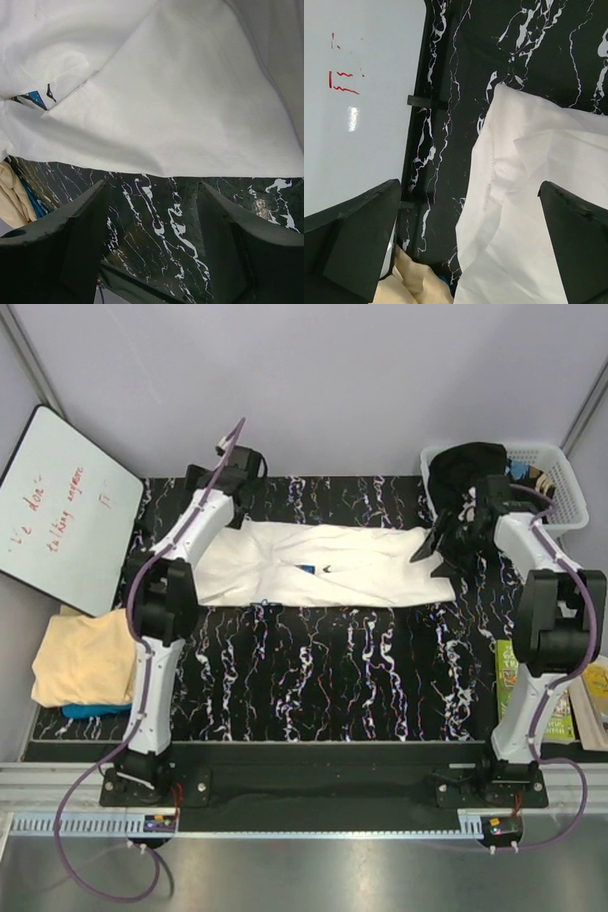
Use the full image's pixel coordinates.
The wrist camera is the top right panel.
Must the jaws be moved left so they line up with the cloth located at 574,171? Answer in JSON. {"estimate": false}
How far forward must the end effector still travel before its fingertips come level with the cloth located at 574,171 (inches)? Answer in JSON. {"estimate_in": 1.8}
